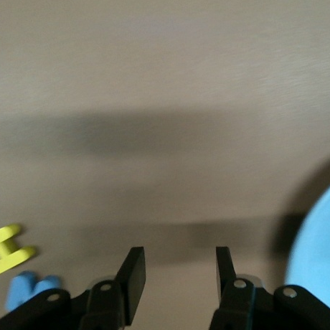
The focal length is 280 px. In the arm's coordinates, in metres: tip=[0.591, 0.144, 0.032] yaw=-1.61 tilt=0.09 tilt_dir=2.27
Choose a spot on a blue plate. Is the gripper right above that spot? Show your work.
Blue plate: pixel (325, 273)
Where the gripper would land: (185, 233)
Error right in the picture ≈ 0.097 m
Error up in the picture ≈ -0.025 m
Picture right, in the arm's axes = (cos(yaw), sin(yaw)) = (cos(-1.61), sin(-1.61)) = (-0.039, -0.999)
Picture up, in the arm's axes = (-sin(yaw), cos(yaw)) = (0.999, -0.039)
Move = error right · picture right + error up · picture up = 0.097 · (-0.039, -0.999) + (-0.025) · (0.999, -0.039) = (-0.029, -0.096) m
Goal = tip + move = (0.591, 0.144) + (-0.029, -0.096) = (0.562, 0.048) m
Distance to move = √((-0.029)² + (-0.096)²) = 0.100 m
Lined up (within 0.02 m)? 0.100 ≥ 0.02, so no
